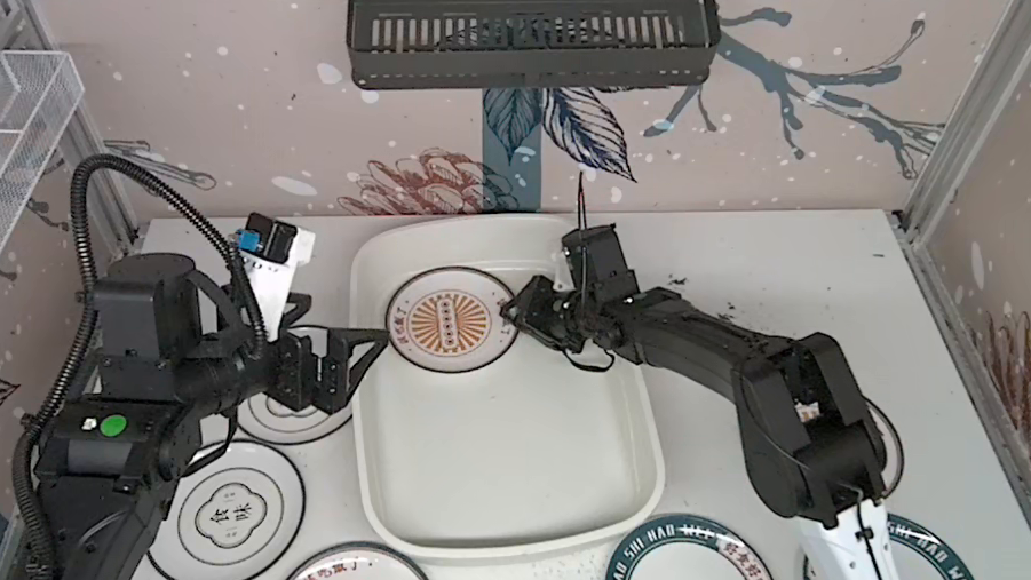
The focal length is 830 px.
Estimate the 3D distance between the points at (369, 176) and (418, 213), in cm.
9.6
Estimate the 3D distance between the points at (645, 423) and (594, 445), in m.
0.088
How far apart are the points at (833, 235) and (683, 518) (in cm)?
53.8
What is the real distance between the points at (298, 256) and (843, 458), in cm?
45.3
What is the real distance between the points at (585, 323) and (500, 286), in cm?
21.9
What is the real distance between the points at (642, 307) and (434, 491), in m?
0.314
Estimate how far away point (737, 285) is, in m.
1.158
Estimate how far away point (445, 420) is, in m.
1.010
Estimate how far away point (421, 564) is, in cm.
89.5
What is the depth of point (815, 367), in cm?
66.6
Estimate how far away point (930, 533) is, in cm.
90.9
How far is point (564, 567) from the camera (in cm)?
90.4
